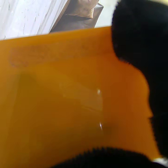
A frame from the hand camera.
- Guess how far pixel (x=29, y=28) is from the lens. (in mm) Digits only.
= 353
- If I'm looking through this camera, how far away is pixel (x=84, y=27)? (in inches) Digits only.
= 27.7
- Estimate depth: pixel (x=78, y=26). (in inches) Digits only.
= 27.3
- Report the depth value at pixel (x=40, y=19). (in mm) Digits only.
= 417
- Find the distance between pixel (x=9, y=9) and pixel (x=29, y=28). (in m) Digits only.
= 0.134
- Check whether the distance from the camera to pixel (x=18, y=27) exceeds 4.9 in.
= Yes.
